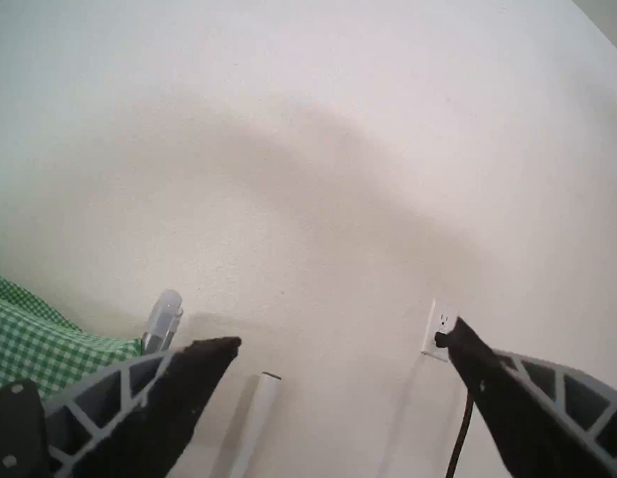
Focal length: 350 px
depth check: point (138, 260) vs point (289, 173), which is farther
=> point (289, 173)
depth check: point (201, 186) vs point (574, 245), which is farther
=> point (574, 245)
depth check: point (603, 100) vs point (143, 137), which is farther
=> point (603, 100)
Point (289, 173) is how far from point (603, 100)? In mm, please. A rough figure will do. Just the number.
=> 1495
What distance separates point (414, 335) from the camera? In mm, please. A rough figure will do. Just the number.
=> 631
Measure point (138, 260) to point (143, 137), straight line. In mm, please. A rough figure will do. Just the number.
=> 210
